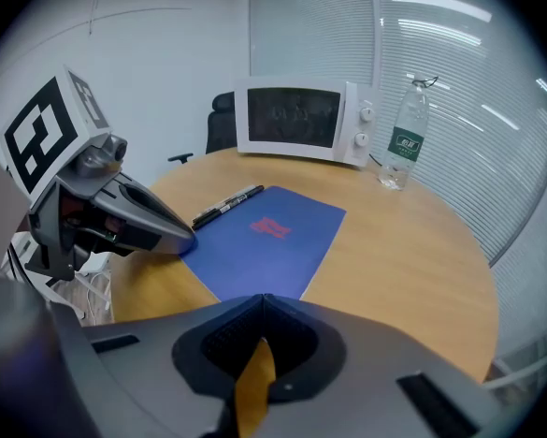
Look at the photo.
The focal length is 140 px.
- what is distance of the white microwave at pixel [304, 122] to the camera
Roughly is fine.
- 0.37 meters
- If you measured straight from the white microwave at pixel [304, 122] to the spot at [306, 278] with a ruler, what would you get? Roughly is fine.
- 0.43 meters
- For this image, is the camera closer to the spot at [370, 288] or not, when compared with the spot at [177, 309]?
- no
